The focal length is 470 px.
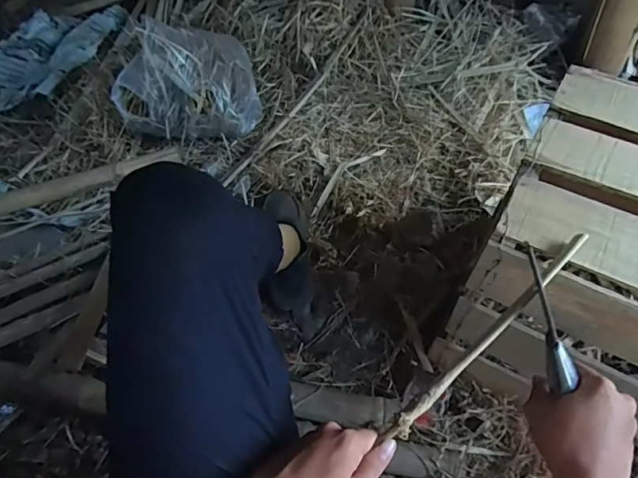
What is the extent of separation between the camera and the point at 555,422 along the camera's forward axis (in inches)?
16.81

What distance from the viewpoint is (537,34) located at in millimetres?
1270

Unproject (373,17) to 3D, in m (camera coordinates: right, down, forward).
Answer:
(0.139, -0.568, 1.243)

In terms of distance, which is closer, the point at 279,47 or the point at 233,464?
the point at 233,464

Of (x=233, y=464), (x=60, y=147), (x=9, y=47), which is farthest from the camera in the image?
(x=9, y=47)

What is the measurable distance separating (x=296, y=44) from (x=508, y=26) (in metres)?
0.544

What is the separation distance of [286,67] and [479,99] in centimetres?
47.2

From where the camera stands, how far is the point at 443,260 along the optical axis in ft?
2.944

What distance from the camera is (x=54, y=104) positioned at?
1145mm

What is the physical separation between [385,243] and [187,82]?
524mm

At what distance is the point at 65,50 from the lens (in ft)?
4.019

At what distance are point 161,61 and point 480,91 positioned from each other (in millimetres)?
724

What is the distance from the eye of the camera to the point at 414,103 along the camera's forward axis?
1137mm

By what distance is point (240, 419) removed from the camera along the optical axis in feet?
1.278

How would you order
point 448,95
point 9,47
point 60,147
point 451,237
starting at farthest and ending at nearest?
point 9,47
point 448,95
point 60,147
point 451,237

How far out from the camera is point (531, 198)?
541mm

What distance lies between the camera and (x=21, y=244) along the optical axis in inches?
34.72

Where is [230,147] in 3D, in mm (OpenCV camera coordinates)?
(-196, -200, 1030)

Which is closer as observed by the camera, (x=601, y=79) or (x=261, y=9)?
(x=601, y=79)

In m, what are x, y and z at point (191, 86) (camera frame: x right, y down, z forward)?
(-0.266, -0.317, 0.978)

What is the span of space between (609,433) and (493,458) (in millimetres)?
300

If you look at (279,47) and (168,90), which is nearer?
(168,90)

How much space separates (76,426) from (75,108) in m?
0.779
